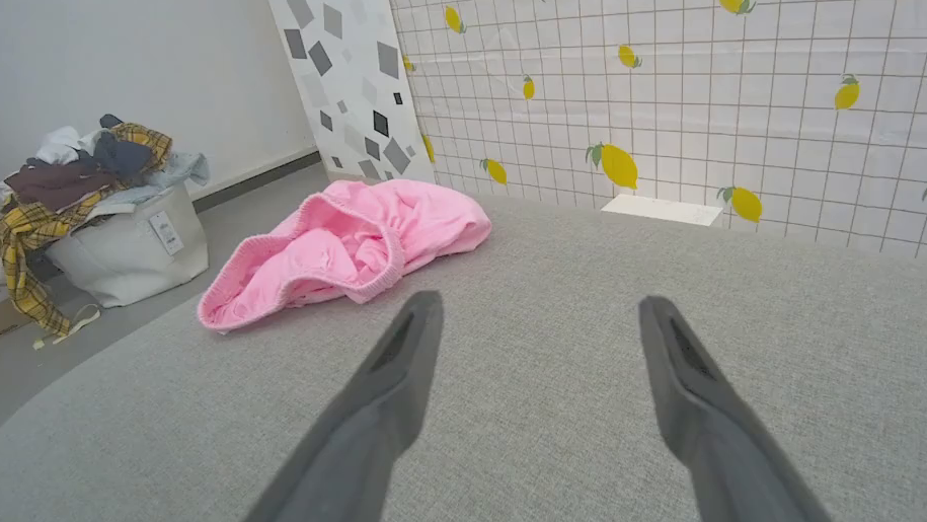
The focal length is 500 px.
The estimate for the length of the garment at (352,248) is 23cm.
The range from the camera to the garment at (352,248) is 42cm.
